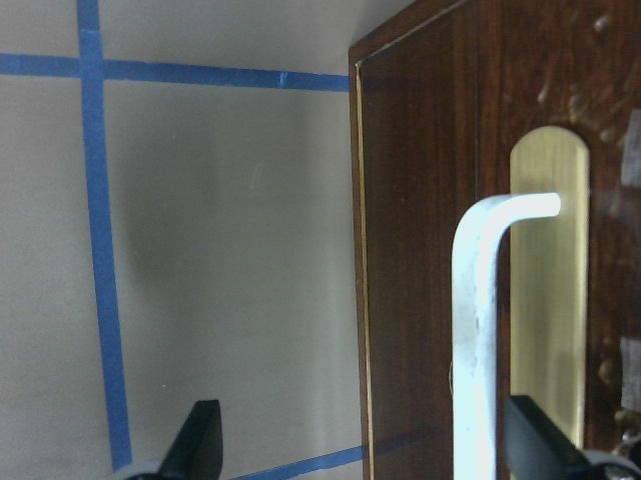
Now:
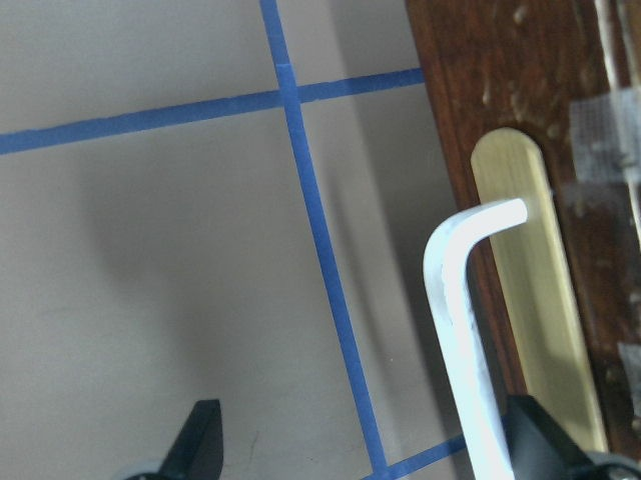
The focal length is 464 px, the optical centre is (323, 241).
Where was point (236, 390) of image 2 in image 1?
out of view
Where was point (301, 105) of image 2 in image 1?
[105, 81]
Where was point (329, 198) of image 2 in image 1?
[120, 192]
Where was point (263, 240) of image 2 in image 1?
[25, 225]
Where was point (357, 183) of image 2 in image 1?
[159, 182]
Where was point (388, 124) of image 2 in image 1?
[211, 124]
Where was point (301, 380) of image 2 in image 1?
[46, 390]
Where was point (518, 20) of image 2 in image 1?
moved
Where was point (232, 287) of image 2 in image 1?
out of view
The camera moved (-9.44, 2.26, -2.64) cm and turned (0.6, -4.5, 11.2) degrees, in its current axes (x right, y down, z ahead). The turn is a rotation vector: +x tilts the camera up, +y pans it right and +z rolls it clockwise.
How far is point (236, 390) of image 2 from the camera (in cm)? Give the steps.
In image 1: out of view, so can't triangulate
Estimated depth: about 26.6 cm
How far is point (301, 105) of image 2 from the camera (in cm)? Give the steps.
In image 1: (105, 81)
Lens distortion: small
With the camera's turn undone = (105, 81) rotated by (-0.6, 4.5, -11.2) degrees = (123, 132)
Disparity in x = 123 - 301 = -178 px
Pixels from centre = 123 - 323 = -200 px
Depth = (focal length * move right - pixels from centre * move ahead) / disparity = (464 * (-9.44) - (-200) * (-2.64)) / (-178) = (-4380.16 - 528) / (-178) = -4908.16 / (-178) = 27.6 cm
